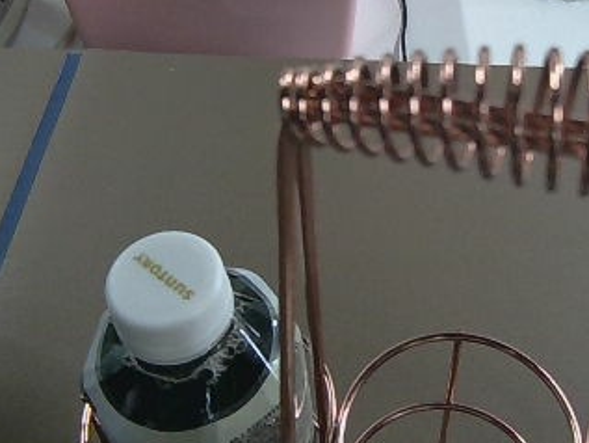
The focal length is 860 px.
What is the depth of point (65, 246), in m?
0.482
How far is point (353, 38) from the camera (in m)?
0.777
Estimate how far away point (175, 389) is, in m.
0.232
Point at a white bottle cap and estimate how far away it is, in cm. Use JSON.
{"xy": [168, 293], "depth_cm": 21.7}
